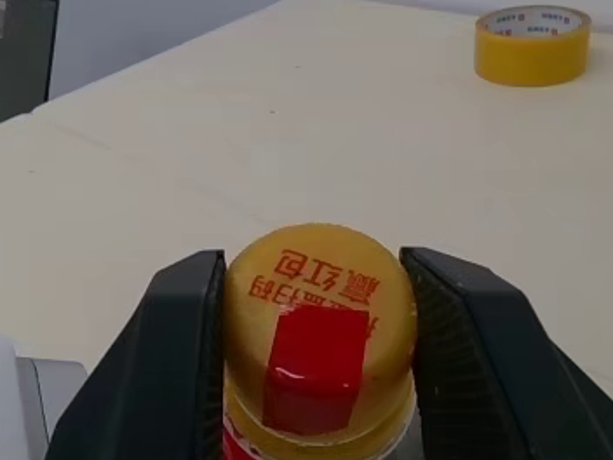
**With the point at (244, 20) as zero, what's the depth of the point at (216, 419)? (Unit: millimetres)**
-674

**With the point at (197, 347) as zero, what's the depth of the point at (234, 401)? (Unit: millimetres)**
23

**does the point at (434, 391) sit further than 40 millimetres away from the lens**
Yes.

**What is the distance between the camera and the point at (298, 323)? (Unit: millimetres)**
85

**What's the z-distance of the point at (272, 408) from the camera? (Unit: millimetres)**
88

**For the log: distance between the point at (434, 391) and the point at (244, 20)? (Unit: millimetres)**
712

